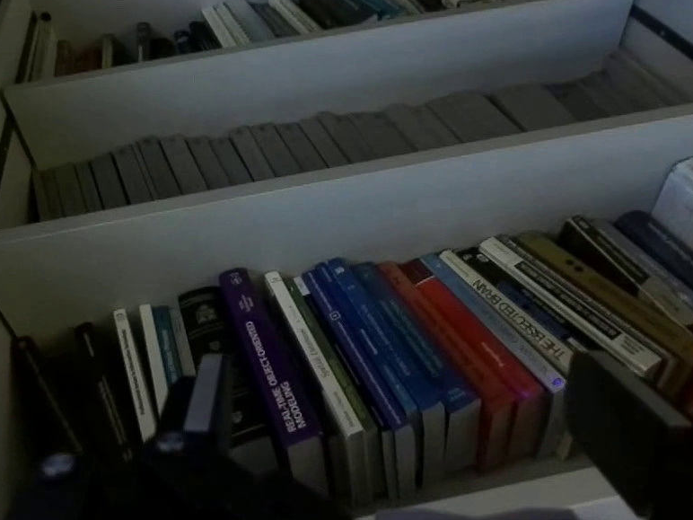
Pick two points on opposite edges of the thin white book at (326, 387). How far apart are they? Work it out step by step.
True span ≈ 25.4 cm
Edge pixels: (294, 302), (369, 502)
Span in the image = √((369 − 294)² + (502 − 302)²) = 214 px
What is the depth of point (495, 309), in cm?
75.4
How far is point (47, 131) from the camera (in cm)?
95.4
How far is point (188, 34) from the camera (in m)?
1.231
